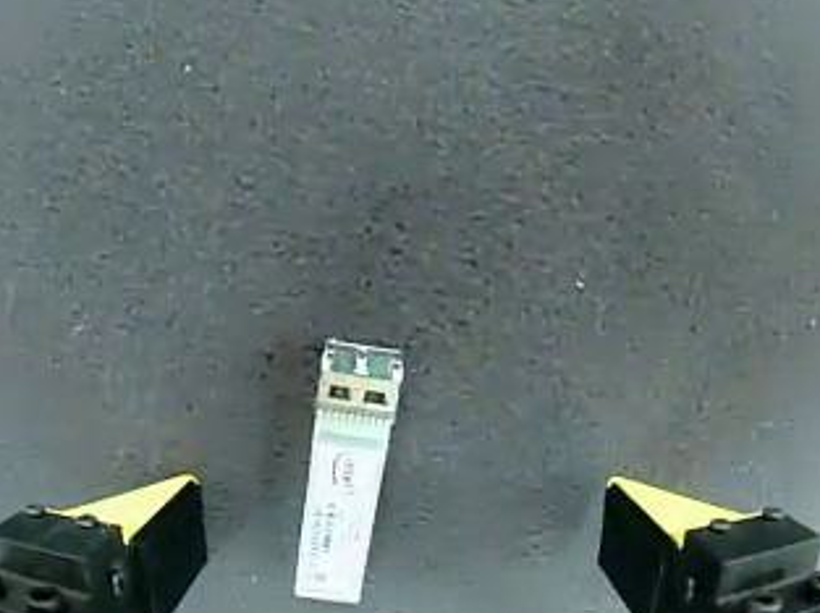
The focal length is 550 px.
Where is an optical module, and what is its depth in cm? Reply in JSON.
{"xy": [352, 472], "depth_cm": 9.7}
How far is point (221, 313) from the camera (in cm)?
10.0
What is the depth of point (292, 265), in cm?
9.9
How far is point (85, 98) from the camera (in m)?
0.092
